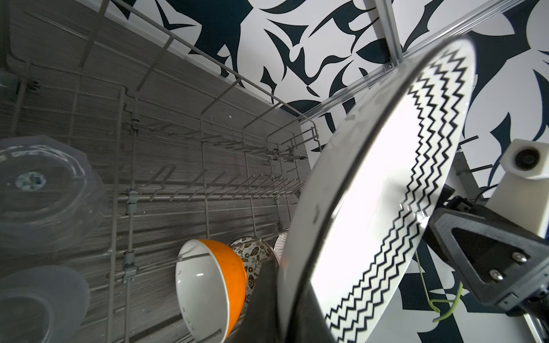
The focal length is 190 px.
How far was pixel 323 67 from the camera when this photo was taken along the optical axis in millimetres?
661

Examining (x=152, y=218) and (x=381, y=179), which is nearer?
(x=381, y=179)

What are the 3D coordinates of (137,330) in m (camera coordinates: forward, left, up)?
(0.246, 0.183, -0.199)

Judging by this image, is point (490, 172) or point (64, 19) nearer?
point (64, 19)

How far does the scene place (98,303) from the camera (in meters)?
0.228

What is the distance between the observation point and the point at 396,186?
0.167 m

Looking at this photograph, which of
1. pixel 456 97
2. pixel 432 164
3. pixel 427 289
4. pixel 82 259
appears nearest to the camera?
pixel 456 97

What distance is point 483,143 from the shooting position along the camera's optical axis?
544 millimetres

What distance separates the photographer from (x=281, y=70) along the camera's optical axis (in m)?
0.624

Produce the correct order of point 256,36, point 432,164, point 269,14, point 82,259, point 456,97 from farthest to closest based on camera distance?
point 256,36, point 269,14, point 82,259, point 432,164, point 456,97

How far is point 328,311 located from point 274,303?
113mm

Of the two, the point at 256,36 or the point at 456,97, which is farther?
the point at 256,36

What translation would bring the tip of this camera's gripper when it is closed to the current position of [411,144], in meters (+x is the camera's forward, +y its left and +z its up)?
(0.059, -0.106, 0.066)

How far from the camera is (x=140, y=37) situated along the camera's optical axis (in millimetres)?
384

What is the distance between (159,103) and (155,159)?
110mm

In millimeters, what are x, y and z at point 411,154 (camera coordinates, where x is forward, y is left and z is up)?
(158, -109, 8)

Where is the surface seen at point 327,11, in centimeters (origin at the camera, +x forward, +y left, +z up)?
(48.5, -12.1, 36.3)

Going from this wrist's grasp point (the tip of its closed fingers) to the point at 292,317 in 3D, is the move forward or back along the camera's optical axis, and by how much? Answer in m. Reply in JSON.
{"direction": "back", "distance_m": 0.036}

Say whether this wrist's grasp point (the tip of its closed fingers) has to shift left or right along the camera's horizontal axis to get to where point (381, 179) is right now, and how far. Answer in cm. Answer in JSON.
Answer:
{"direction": "right", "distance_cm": 8.7}

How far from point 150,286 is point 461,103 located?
0.391 metres

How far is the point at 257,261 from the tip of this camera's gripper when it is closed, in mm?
248

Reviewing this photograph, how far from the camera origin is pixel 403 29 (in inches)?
23.09

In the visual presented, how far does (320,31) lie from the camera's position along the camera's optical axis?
53.0cm

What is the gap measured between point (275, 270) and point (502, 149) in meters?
0.753

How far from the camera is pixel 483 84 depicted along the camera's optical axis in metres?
0.562

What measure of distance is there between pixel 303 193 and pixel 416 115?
0.395 feet

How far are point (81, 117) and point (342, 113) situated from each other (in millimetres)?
762
